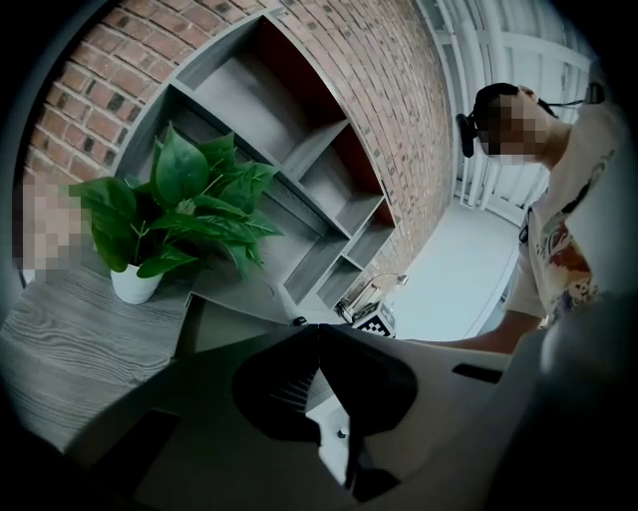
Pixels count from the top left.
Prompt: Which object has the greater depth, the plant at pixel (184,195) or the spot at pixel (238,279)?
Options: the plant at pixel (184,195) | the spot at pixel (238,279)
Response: the spot at pixel (238,279)

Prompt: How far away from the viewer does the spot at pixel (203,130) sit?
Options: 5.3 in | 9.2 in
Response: 9.2 in

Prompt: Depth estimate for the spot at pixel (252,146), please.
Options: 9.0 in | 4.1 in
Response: 9.0 in

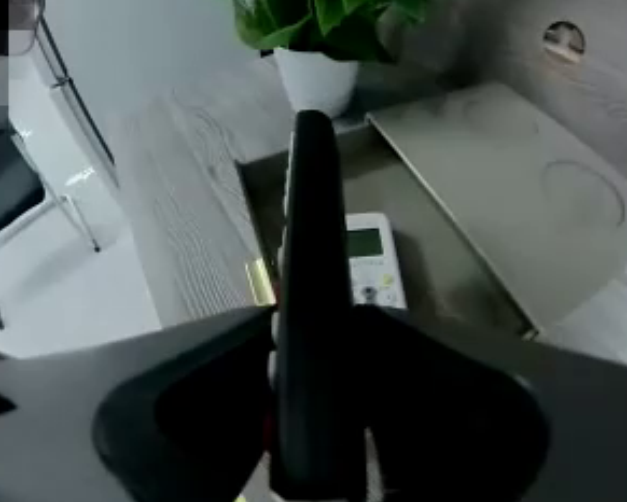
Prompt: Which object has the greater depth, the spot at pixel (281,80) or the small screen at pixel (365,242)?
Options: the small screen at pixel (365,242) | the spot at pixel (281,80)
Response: the spot at pixel (281,80)

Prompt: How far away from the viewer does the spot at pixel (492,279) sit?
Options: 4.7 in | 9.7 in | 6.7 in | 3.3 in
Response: 9.7 in

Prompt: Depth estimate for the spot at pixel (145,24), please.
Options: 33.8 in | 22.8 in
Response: 22.8 in

